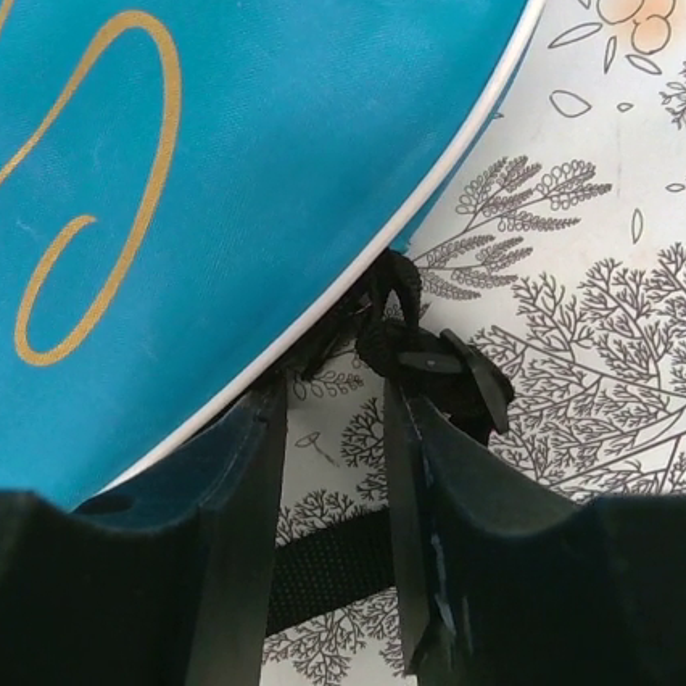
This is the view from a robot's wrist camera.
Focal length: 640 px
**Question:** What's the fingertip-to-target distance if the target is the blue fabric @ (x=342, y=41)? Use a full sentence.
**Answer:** From the end effector fingertips to the blue fabric @ (x=342, y=41) it is 0.076 metres.

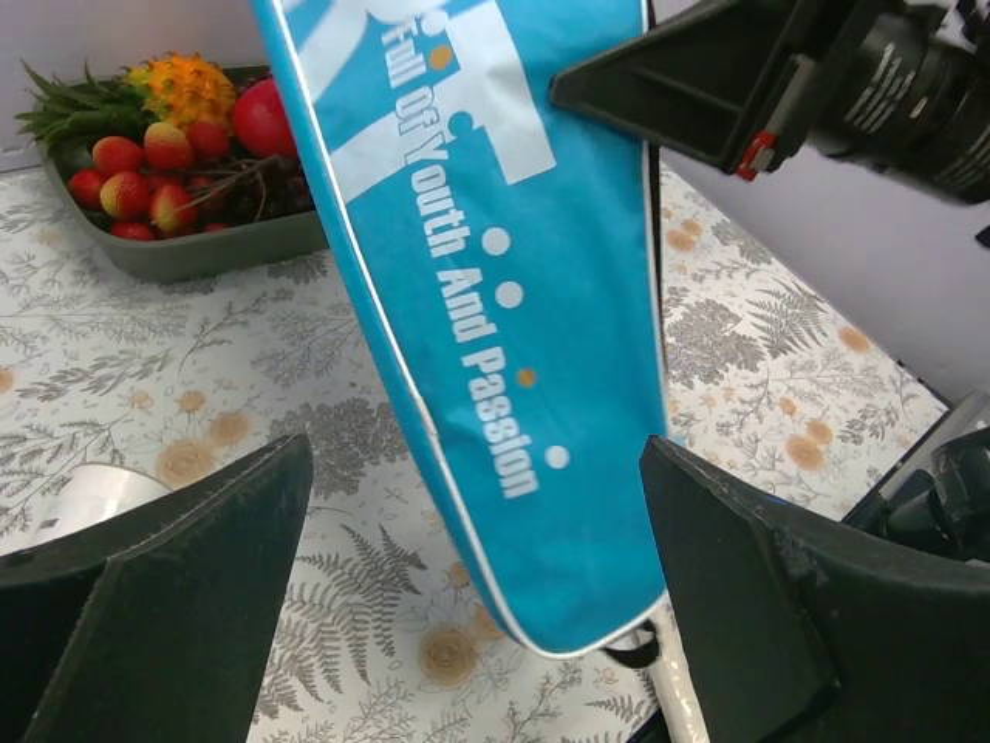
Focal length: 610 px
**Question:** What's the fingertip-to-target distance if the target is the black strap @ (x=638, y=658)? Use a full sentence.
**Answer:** From the end effector fingertips to the black strap @ (x=638, y=658) it is 0.356 metres.

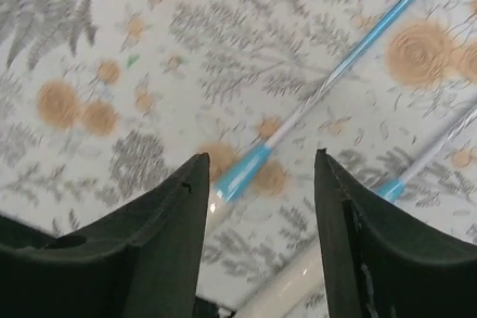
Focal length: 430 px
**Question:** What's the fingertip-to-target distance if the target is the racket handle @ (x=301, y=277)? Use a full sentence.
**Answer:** From the end effector fingertips to the racket handle @ (x=301, y=277) it is 0.187 metres.

